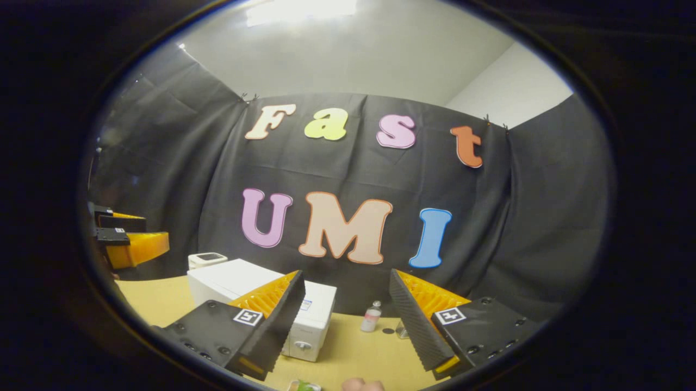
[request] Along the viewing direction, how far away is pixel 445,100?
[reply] 174.7 cm
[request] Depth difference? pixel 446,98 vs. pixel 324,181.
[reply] 93.1 cm
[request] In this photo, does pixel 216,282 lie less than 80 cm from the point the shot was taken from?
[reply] Yes
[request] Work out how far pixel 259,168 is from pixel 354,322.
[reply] 98.7 cm
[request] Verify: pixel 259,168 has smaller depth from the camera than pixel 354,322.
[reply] No
